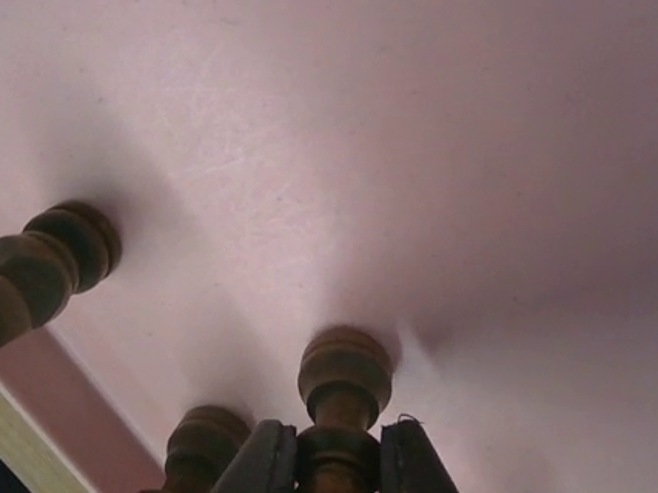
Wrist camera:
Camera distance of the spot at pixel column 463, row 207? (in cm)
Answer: 9.5 centimeters
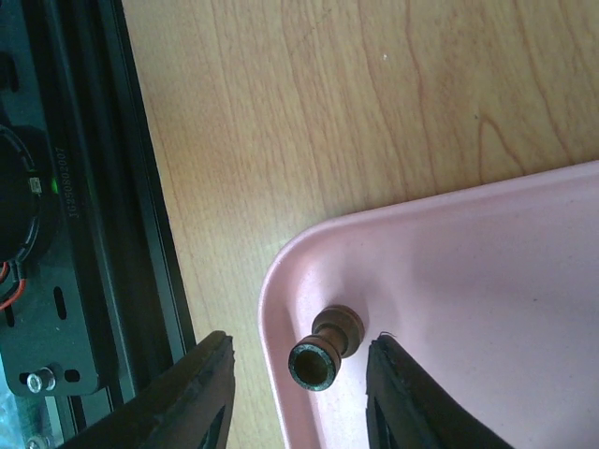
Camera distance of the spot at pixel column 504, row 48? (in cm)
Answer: 10.4 centimeters
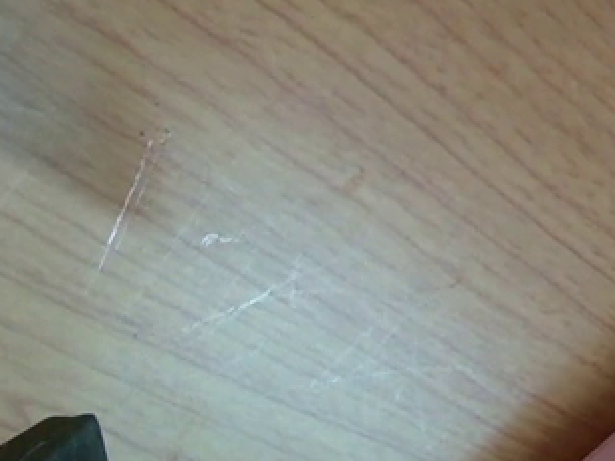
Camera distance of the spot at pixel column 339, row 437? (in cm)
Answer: 15.0 centimeters
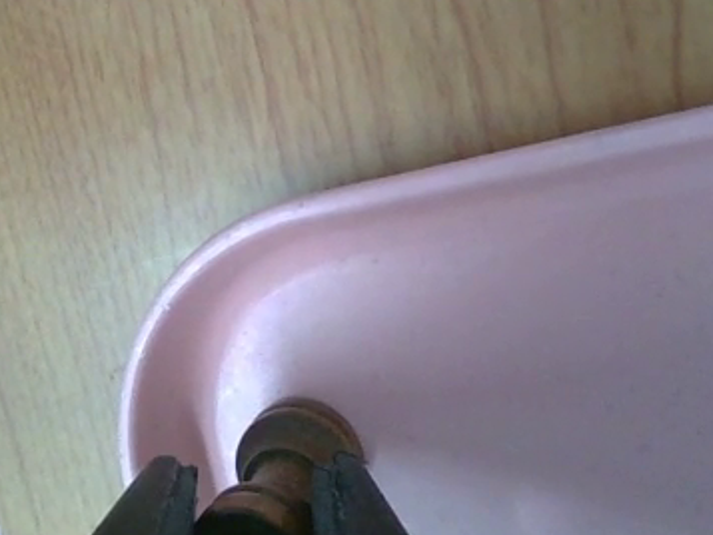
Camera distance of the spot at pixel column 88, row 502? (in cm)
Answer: 12.6 centimeters
